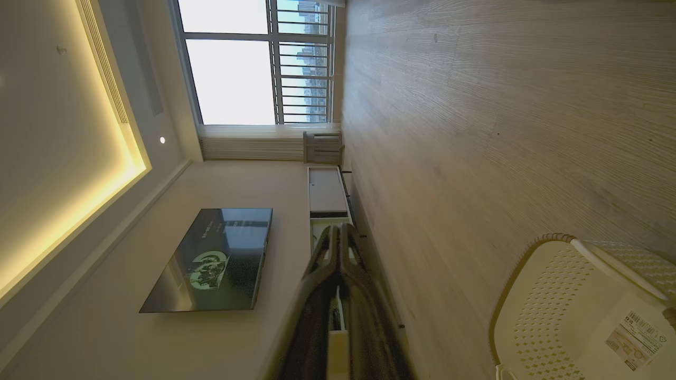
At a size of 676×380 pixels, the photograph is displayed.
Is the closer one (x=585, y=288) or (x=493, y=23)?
(x=585, y=288)

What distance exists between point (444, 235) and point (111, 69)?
3.728 metres

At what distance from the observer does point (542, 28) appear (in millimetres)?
532

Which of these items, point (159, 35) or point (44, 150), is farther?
point (159, 35)

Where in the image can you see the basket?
(581, 311)

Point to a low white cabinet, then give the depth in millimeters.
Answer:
[327,190], 2454 millimeters

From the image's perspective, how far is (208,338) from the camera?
163.9cm

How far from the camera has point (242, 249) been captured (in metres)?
2.186

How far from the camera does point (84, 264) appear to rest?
2.166 meters

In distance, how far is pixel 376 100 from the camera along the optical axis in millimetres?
1897

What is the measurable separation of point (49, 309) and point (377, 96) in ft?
9.037

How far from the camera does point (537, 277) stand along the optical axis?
16.65 inches

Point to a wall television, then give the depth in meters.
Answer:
(212, 258), 2.100 meters

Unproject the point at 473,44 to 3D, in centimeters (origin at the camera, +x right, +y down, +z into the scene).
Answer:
(40.7, -43.6, 76.7)

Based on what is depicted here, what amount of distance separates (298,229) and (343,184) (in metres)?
0.619

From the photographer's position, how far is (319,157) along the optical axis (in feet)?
12.326

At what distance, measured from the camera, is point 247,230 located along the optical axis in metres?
2.399

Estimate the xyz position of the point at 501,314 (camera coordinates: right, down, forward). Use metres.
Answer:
(0.290, 0.219, 0.456)

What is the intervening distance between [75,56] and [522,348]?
4015mm

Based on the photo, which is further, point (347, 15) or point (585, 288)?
point (347, 15)
